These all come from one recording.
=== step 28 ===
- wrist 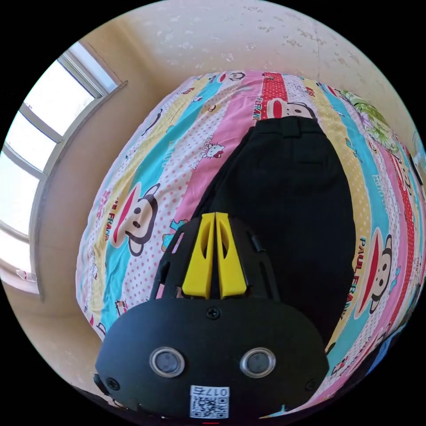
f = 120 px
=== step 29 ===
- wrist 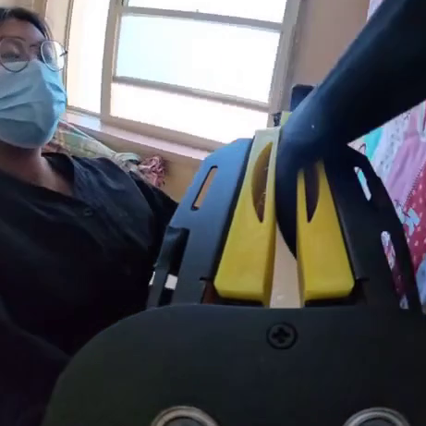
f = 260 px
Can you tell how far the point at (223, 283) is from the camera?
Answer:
7.0 centimeters
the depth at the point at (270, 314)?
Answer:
5.6 centimeters
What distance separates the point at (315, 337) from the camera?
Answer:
5.0 centimeters
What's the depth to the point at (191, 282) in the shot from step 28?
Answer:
6.2 centimeters
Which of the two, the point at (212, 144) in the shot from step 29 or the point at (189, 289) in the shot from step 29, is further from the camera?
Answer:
the point at (212, 144) in the shot from step 29
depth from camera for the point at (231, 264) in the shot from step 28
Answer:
7.2 centimeters
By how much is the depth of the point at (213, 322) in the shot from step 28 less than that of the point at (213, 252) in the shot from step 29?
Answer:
3.4 centimeters
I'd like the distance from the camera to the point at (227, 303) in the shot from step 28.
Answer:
4.8 centimeters
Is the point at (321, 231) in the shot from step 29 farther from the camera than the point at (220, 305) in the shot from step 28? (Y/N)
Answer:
Y
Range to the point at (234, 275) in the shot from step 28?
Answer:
6.6 centimeters
